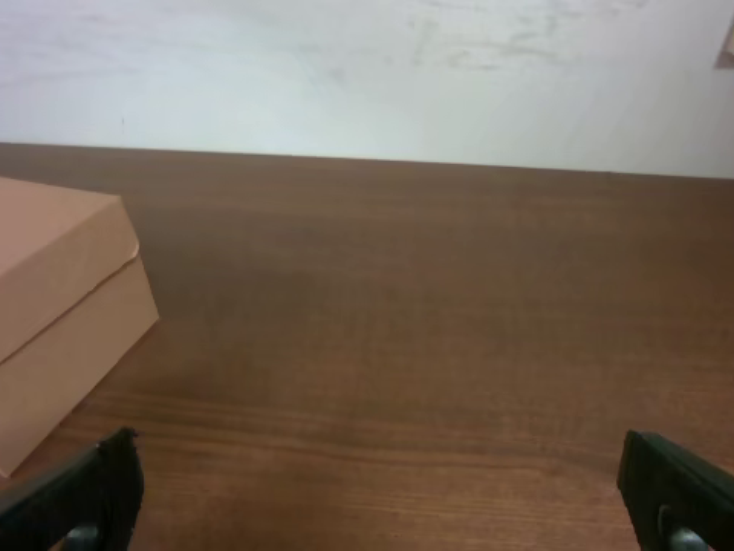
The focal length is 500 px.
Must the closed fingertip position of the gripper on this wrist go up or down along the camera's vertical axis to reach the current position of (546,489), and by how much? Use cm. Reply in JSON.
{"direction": "down", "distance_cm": 8.0}

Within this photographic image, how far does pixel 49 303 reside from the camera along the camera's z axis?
27.1 cm

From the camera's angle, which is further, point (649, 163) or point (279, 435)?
point (649, 163)

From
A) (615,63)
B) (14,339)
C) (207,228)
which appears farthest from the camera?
(615,63)

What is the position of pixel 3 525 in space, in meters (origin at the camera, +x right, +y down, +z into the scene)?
(-0.045, 0.031, 0.063)

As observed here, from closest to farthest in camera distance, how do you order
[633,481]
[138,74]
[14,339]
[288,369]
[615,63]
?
[633,481] < [14,339] < [288,369] < [615,63] < [138,74]

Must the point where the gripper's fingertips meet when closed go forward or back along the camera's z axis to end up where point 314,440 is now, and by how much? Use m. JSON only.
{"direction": "forward", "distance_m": 0.191}

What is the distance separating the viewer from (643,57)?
0.523 metres

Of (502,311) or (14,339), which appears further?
(502,311)

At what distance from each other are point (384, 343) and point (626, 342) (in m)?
0.176

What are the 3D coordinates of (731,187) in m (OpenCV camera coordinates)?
(0.436, -0.105, 0.571)

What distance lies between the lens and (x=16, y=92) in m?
0.601

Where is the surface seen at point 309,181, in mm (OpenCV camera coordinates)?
(-64, -106, 561)

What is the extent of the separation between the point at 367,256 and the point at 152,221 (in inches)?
8.44

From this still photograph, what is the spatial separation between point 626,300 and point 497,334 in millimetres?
120

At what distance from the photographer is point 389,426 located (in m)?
0.294

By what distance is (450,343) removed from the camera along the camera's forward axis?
1.150 ft

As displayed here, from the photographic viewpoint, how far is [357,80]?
0.561 m

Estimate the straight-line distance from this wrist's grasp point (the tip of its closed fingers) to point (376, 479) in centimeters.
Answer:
18.7

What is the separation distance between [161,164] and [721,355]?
58.3 centimetres

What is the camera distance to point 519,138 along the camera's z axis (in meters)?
0.586

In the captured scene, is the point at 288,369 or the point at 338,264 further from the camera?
the point at 338,264

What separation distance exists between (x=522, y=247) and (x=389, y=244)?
12.4 cm

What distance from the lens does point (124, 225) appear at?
31.6cm

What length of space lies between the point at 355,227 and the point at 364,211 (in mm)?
30

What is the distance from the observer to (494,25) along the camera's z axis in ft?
1.695

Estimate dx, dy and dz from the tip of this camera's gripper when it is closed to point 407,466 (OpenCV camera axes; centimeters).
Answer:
(1.9, 7.0, 17.8)
